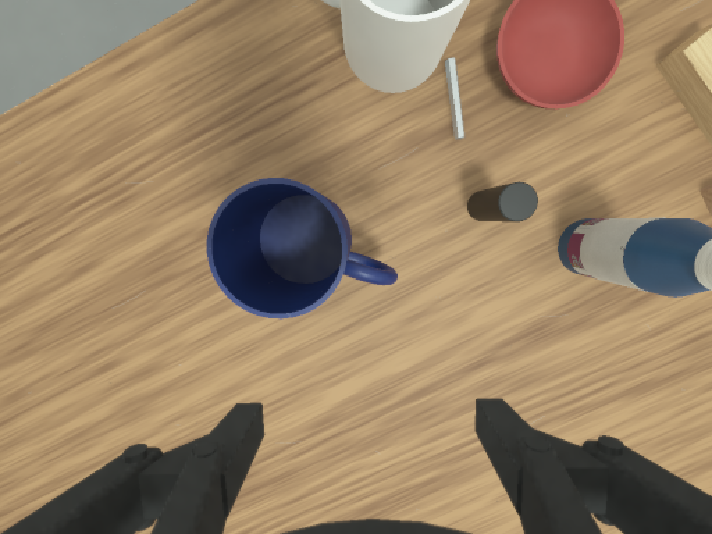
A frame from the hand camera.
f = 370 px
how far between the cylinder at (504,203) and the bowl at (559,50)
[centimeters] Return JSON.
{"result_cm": 15.3}

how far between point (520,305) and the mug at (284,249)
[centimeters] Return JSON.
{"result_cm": 20.9}

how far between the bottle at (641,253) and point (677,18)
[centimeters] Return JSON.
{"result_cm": 21.5}

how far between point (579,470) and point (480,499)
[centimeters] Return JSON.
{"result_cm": 33.0}

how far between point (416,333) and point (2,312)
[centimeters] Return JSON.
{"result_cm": 36.6}

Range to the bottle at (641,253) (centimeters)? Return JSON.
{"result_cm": 22.0}

